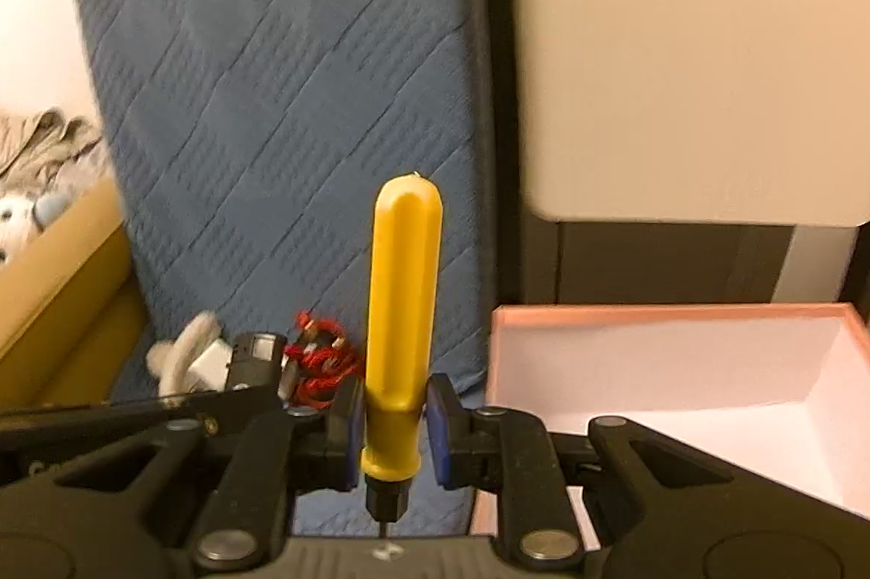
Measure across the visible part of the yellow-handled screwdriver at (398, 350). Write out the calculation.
Actual size ~ 1.4 cm
Edge pixels: (366, 348), (430, 352)
Size in the image = sqrt((430 - 366)**2 + (352 - 348)**2) = 64 px
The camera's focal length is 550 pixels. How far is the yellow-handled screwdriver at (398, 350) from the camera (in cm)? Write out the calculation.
Depth = focal length * actual size / size in the image = 550 * 1.4 / 64 = 12.0 cm
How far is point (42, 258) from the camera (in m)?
0.445
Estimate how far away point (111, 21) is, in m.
0.398
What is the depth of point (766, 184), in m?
0.307
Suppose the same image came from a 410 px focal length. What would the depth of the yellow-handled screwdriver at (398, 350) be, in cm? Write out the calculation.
Depth = focal length * actual size / size in the image = 410 * 1.4 / 64 = 9.0 cm
